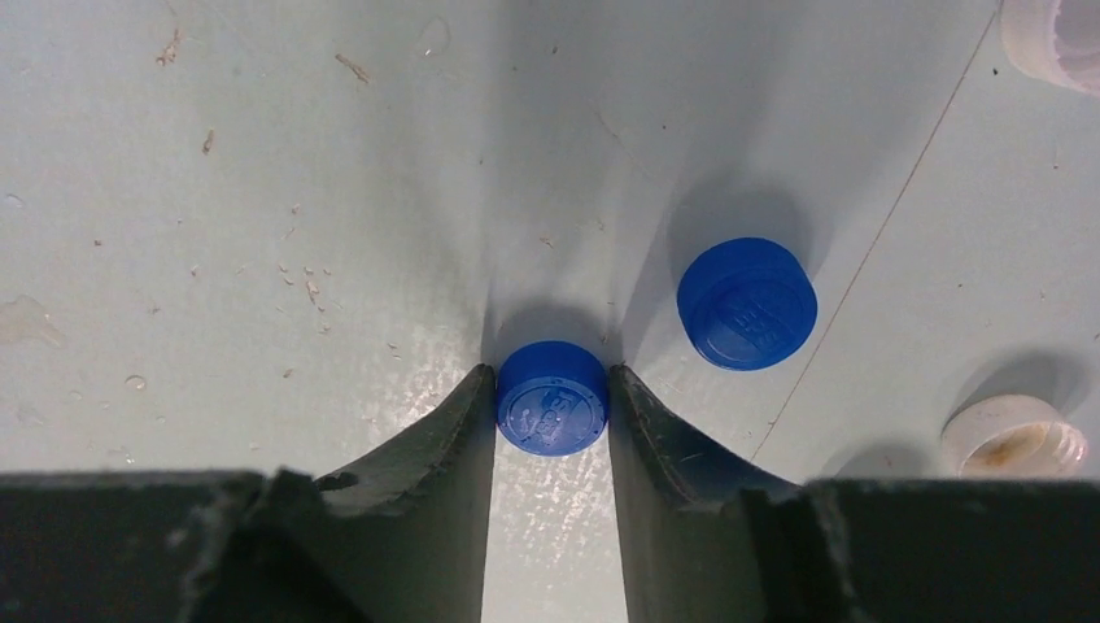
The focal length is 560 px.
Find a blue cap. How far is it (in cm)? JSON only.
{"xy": [746, 299], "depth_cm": 12.6}
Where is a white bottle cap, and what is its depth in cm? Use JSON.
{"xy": [1009, 438], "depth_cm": 15.7}
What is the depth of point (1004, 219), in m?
0.125
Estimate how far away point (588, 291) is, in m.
0.137
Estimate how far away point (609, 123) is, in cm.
11.6
